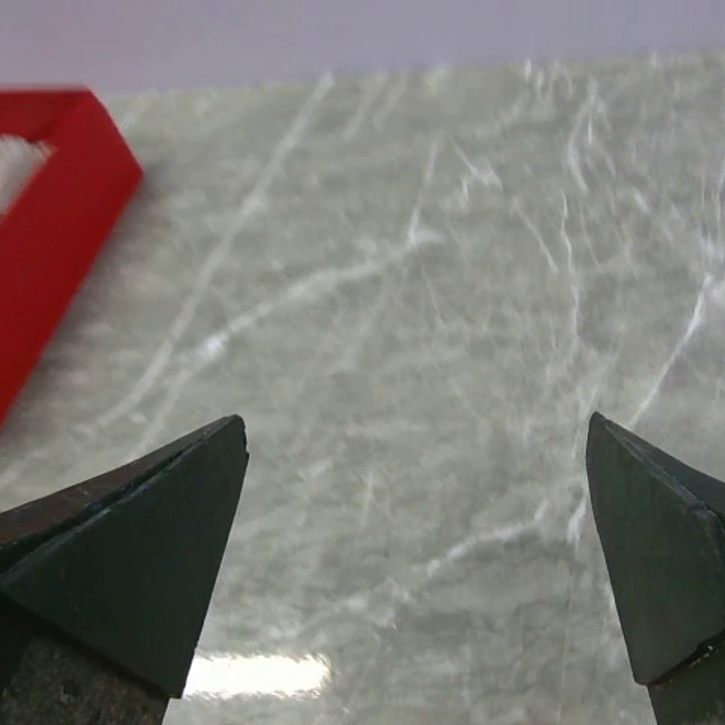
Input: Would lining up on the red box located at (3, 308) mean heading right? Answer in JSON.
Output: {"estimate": false}
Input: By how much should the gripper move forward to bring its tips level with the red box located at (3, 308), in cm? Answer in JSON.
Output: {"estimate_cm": 13.8}
